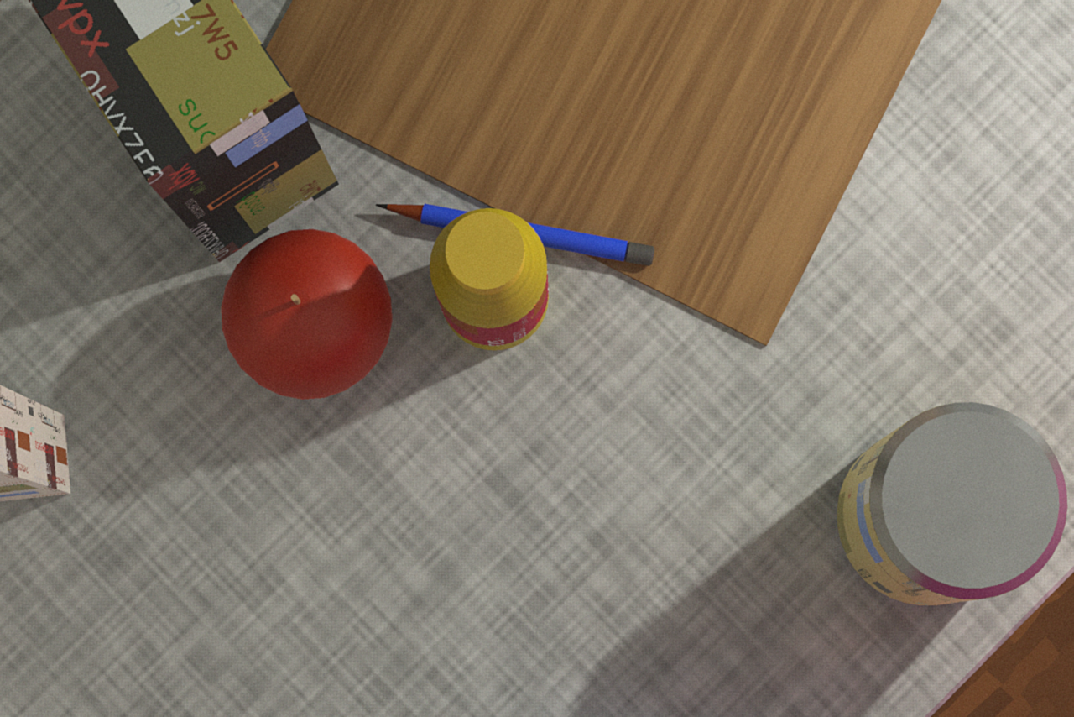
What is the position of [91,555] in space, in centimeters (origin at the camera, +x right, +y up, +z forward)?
(-18.9, -8.3, 92.6)

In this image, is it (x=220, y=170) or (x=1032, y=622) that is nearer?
(x=220, y=170)

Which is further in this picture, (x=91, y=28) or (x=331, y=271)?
(x=331, y=271)

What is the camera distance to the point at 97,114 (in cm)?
95.2

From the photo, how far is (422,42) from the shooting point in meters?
0.95

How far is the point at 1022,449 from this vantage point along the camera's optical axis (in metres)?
0.82

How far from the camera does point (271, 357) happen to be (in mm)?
878

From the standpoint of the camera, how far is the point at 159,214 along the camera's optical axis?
0.94 metres

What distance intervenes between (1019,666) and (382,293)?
0.92 m

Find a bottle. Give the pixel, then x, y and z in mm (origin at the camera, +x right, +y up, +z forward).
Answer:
(490, 278), at (-18, 30, 829)

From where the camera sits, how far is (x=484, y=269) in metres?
0.83

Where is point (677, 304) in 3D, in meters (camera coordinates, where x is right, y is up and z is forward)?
(0.060, 0.023, 0.937)

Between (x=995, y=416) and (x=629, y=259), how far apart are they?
0.18m

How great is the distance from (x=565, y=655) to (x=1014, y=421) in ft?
0.72

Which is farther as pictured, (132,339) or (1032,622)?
(1032,622)

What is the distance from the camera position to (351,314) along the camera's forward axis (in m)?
0.88

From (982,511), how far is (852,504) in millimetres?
69

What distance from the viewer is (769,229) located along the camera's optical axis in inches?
36.91
